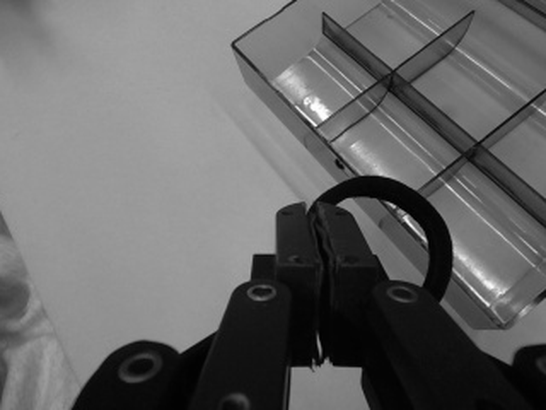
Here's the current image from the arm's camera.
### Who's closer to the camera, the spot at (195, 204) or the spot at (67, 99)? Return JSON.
{"result": "spot at (195, 204)"}

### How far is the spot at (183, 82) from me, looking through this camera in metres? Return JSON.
{"result_m": 0.252}

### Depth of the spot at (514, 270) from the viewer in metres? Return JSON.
{"result_m": 0.176}

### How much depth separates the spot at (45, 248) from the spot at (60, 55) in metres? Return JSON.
{"result_m": 0.055}

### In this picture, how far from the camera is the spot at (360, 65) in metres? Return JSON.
{"result_m": 0.226}

